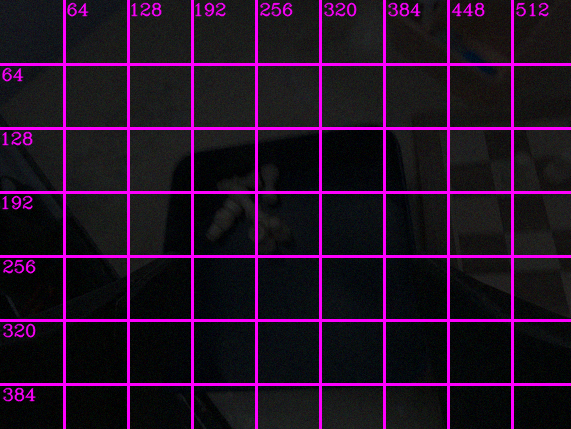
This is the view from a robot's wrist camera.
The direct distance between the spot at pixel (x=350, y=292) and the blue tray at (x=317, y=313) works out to 3 centimetres.
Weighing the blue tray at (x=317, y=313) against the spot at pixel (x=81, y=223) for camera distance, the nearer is the blue tray at (x=317, y=313).
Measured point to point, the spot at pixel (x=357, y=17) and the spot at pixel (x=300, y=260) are 26 centimetres apart.
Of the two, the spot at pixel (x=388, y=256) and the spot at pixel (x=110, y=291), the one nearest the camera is the spot at pixel (x=110, y=291).
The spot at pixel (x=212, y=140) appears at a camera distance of 40 centimetres.
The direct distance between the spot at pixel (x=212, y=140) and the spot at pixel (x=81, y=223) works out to 16 centimetres.
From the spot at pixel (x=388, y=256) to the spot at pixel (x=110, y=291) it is 24 centimetres.
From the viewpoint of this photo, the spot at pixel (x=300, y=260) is 32 centimetres away.
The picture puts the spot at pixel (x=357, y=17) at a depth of 40 centimetres.
